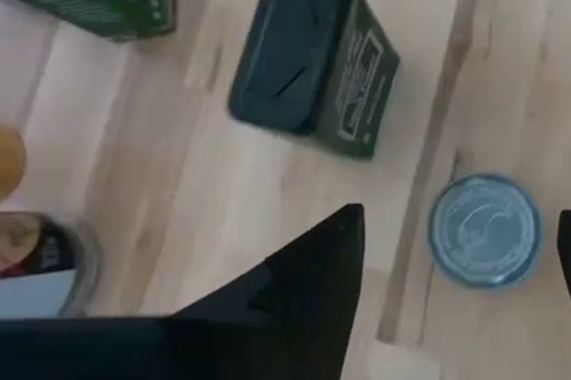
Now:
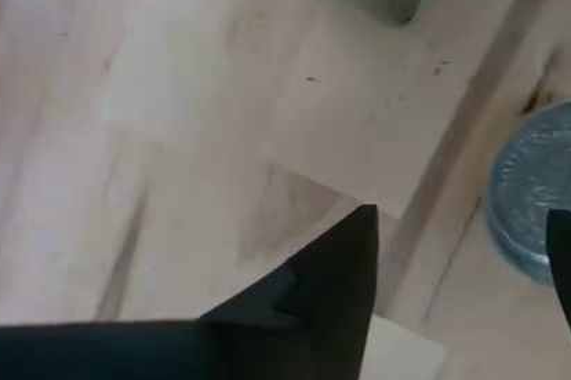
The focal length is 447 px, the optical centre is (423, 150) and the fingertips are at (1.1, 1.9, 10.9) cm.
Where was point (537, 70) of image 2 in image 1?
[449, 166]
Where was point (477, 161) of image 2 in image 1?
[428, 228]
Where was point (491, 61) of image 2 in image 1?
[422, 166]
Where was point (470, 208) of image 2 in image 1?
[431, 259]
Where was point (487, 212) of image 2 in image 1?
[442, 257]
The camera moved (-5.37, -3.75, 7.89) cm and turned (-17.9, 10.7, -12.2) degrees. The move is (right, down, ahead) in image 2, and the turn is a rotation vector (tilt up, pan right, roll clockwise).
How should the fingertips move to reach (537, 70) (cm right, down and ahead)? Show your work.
In image 1: (449, 166)
Lens distortion: small
Corrected for the turn = (449, 166) rotated by (17.9, -10.7, 12.2) degrees = (376, 20)
Shift in x = 376 − 537 = -161 px
Pixels from centre = 376 − 423 = -47 px
Depth = (focal length × move right − pixels from centre × move ahead) ÷ shift = (447 × (-5.37) − (-47) × 7.89) ÷ (-161) = (-2400.39 − (-370.83)) ÷ (-161) = -2029.56 ÷ (-161) = 12.6 cm
Right of the camera = (x − centre x) × depth ÷ focal length = (537 − 423) × 12.6 ÷ 447 = 3.2 cm
Down from the camera = (y − centre y) × depth ÷ focal length = (70 − 150) × 12.6 ÷ 447 = -2.3 cm
Offset = (right, down, depth) − fingertips = (3.2, -2.3, 12.6) − (1.1, 1.9, 10.9) = (2.1, -4.2, 1.7) cm
Between the fingers? no
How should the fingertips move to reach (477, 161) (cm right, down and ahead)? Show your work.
In image 1: (428, 228)
Lens distortion: small
Corrected for the turn = (428, 228) rotated by (17.9, -10.7, 12.2) degrees = (342, 78)
Shift in x = 342 − 477 = -135 px
Pixels from centre = 342 − 423 = -81 px
Depth = (focal length × move right − pixels from centre × move ahead) ÷ shift = (447 × (-5.37) − (-81) × 7.89) ÷ (-135) = (-2400.39 − (-639.09)) ÷ (-135) = -1761.3 ÷ (-135) = 13.0 cm
Right of the camera = (x − centre x) × depth ÷ focal length = (477 − 423) × 13.0 ÷ 447 = 1.6 cm
Down from the camera = (y − centre y) × depth ÷ focal length = (161 − 150) × 13.0 ÷ 447 = 0.3 cm
Offset = (right, down, depth) − fingertips = (1.6, 0.3, 13.0) − (1.1, 1.9, 10.9) = (0.5, -1.6, 2.1) cm
Between the fingers? no
